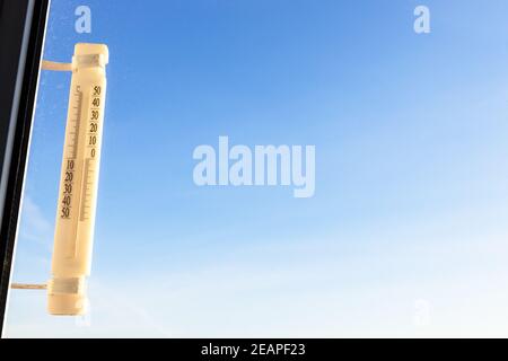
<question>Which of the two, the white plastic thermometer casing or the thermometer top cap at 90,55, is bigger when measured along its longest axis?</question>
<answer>The white plastic thermometer casing</answer>
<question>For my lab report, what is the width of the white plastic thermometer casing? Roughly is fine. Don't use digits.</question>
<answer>Twenty-six millimetres</answer>
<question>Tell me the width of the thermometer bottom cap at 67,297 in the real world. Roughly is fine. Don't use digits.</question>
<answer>Thirty-three millimetres</answer>
